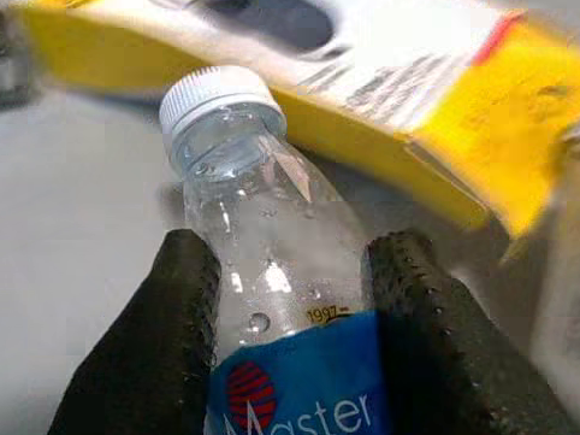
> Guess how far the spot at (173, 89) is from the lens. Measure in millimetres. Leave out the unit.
115
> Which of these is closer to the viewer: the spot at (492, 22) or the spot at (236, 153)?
spot at (236, 153)
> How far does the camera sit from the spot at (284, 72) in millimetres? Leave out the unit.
149
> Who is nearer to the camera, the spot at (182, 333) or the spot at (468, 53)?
spot at (182, 333)
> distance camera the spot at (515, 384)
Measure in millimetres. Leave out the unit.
63
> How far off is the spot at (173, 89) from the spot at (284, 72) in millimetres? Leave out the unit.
45
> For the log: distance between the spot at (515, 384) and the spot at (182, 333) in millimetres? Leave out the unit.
45
